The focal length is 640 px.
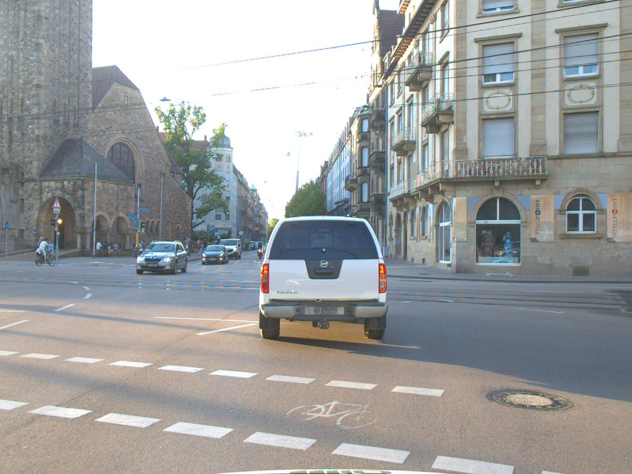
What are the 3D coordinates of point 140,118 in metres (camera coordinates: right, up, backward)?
(-20.64, 13.30, -74.51)

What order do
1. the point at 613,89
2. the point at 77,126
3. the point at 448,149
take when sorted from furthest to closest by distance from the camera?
the point at 77,126 → the point at 448,149 → the point at 613,89

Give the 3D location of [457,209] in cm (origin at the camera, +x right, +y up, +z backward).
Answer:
(739, 136, -3341)

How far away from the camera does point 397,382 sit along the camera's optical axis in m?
6.94

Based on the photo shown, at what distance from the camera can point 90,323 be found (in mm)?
11572

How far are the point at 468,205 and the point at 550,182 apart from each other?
4131 mm

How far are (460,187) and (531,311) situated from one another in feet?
66.0

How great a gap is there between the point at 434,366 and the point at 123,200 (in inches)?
2250

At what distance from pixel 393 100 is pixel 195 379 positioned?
5021cm

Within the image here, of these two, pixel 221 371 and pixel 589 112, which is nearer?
pixel 221 371

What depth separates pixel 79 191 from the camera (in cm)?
5642

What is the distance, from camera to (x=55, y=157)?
59849 millimetres

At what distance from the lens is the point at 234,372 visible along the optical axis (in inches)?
292

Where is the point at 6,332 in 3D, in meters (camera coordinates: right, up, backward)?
(-5.16, -1.52, -10.58)

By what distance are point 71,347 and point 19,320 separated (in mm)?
3615

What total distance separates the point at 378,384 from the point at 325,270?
1.98 m

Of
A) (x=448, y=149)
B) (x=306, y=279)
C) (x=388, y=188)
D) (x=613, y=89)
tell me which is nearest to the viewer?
(x=306, y=279)

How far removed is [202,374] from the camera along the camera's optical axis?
24.0 ft

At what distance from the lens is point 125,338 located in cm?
979

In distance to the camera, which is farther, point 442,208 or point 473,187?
point 442,208

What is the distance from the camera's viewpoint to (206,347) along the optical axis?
9116 mm

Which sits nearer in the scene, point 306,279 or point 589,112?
point 306,279

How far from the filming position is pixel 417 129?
4351cm
